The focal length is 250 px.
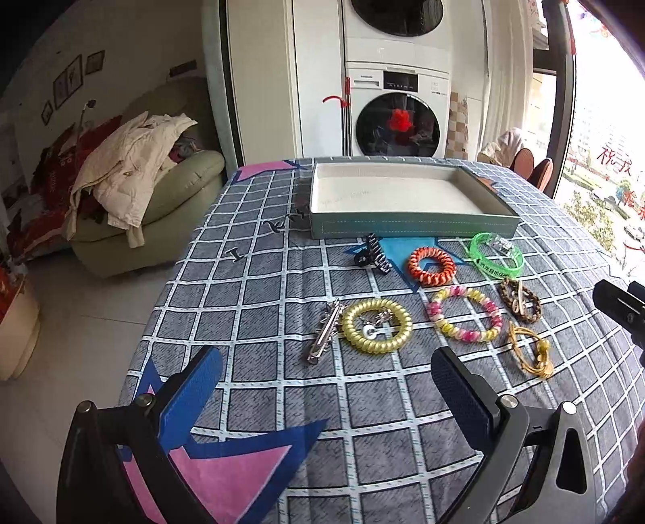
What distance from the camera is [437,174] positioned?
42.9 cm

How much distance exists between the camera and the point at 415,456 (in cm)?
11.7

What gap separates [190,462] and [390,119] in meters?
1.500

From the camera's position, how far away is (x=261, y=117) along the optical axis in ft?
3.053

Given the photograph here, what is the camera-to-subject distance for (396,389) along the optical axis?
0.508 feet

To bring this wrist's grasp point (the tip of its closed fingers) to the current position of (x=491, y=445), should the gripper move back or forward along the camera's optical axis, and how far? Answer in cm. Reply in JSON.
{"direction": "back", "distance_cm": 8.4}

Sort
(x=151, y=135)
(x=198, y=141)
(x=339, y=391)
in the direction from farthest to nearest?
1. (x=198, y=141)
2. (x=151, y=135)
3. (x=339, y=391)

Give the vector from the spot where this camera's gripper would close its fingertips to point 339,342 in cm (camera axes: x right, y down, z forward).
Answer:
(1.1, 1.7, 5.7)

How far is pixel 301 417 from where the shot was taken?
0.145 m

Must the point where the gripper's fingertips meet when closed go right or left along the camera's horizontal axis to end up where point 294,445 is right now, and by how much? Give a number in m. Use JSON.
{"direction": "left", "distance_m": 0.019}

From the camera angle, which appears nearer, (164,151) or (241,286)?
(241,286)

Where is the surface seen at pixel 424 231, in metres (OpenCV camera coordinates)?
(0.120, -0.054, 0.280)

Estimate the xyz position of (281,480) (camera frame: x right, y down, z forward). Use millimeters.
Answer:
(-27, 124, 111)

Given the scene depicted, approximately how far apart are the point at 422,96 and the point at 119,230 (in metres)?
1.648

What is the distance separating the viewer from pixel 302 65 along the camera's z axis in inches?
38.35

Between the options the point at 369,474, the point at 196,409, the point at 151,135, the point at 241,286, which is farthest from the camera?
the point at 151,135

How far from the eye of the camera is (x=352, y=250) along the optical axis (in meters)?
0.272

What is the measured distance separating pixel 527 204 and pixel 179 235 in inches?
46.49

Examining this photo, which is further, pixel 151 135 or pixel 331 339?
pixel 151 135

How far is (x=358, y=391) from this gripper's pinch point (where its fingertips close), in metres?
0.056

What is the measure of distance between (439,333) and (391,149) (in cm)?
136.2

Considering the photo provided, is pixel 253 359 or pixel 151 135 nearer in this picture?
pixel 253 359

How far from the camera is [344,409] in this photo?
5.78 inches

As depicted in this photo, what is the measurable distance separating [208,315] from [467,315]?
9.47 inches

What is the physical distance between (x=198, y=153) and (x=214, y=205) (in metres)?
0.828

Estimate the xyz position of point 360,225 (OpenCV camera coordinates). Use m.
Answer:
(0.040, -0.057, 0.276)

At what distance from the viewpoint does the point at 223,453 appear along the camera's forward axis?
0.406 feet
